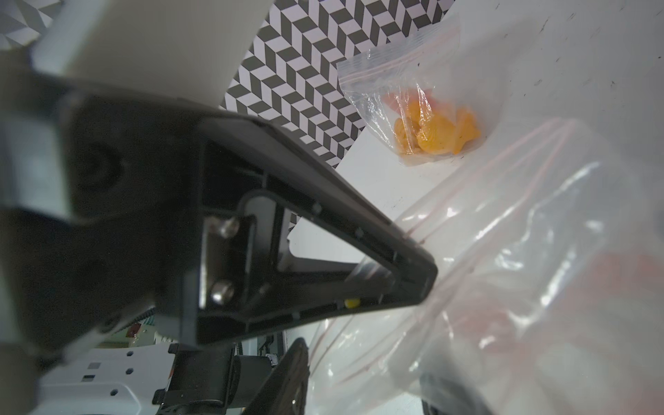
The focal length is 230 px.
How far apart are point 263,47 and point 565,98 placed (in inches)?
16.92

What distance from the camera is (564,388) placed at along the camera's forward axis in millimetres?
139

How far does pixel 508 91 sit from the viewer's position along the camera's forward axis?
0.795ft

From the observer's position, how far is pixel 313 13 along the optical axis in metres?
0.396

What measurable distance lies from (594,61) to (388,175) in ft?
0.699

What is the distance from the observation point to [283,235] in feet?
0.272

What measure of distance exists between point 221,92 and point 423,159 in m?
0.263

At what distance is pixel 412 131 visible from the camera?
0.902ft

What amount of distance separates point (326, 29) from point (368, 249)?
18.38 inches

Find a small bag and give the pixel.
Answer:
[395, 72]

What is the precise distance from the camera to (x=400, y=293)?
0.082m

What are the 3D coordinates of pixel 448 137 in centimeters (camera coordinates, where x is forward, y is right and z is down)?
(25.1, 11.1, -7.9)

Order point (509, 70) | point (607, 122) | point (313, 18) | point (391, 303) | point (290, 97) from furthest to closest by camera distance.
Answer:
point (290, 97) → point (313, 18) → point (509, 70) → point (607, 122) → point (391, 303)

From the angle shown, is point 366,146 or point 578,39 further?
point 366,146

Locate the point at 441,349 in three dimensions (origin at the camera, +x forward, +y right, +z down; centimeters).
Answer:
(19.2, 7.9, 10.3)

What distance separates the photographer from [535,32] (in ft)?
0.812

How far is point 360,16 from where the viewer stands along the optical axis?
414 millimetres

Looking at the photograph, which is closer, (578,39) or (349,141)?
(578,39)
